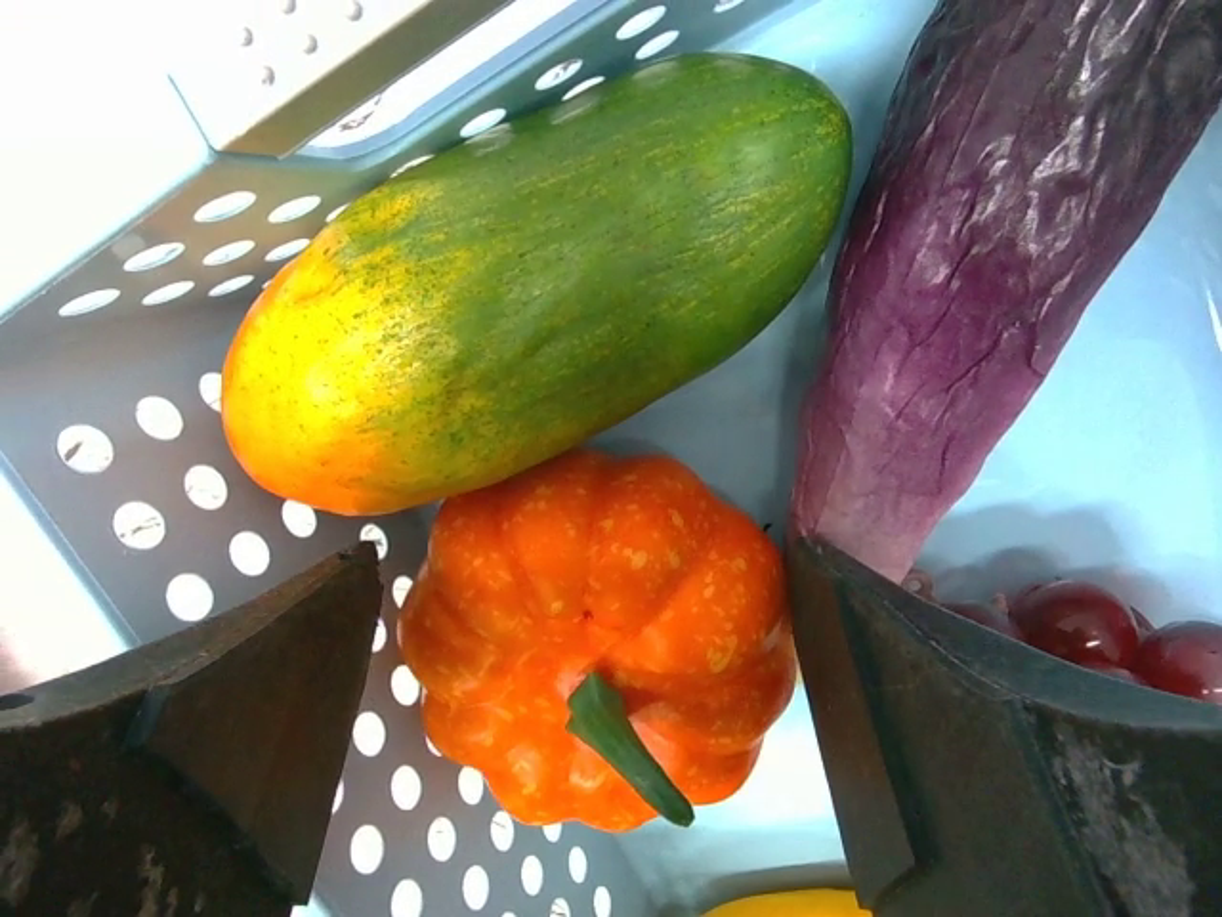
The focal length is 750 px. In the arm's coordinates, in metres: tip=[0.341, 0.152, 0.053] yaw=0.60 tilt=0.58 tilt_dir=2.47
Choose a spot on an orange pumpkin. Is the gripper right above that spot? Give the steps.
Orange pumpkin: at (596, 640)
Going straight down, the gripper lands at: (587, 562)
Gap right in the picture ≈ 0.007 m
Gap up in the picture ≈ -0.006 m
Picture right, in the arm's axes = (cos(yaw), sin(yaw)) = (cos(0.60), sin(0.60)) = (0.825, 0.565)
Picture up, in the arm's axes = (-sin(yaw), cos(yaw)) = (-0.565, 0.825)
Move = gap right × picture right + gap up × picture up = 0.007 × (0.825, 0.565) + (-0.006) × (-0.565, 0.825) = (0.009, -0.001) m
Target = tip + move = (0.341, 0.152) + (0.009, -0.001) = (0.350, 0.151) m
Length of the move = √(0.009² + (-0.001)²) = 0.009 m
Lined up (within 0.02 m)? 0.009 < 0.02, so yes
